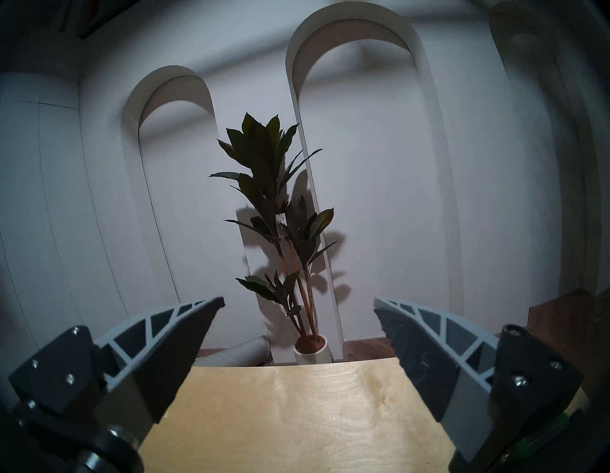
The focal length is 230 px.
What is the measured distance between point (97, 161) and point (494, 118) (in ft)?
8.82

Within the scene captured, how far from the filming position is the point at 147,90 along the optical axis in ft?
4.99

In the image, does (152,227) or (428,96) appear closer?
(428,96)

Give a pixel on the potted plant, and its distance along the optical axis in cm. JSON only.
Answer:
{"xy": [280, 230], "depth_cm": 124.1}

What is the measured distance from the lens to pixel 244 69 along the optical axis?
4.205ft

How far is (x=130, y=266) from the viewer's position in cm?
167.7

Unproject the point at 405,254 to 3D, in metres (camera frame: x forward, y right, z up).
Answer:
(1.504, 0.706, -0.134)

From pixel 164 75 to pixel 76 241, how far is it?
1.36m

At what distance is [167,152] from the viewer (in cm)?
166.3

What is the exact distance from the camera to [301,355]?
131.7 centimetres

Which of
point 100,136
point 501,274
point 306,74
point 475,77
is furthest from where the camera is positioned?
point 100,136

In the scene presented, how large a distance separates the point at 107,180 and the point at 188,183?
632 mm

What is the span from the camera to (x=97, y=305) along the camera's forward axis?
59.77 inches

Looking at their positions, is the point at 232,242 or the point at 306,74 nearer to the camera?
the point at 306,74

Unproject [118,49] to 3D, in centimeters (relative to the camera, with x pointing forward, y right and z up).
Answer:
(136.9, -140.9, 144.1)

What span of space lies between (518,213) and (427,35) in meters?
1.15

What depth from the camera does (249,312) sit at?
178.9 cm

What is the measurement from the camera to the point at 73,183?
144.9 cm
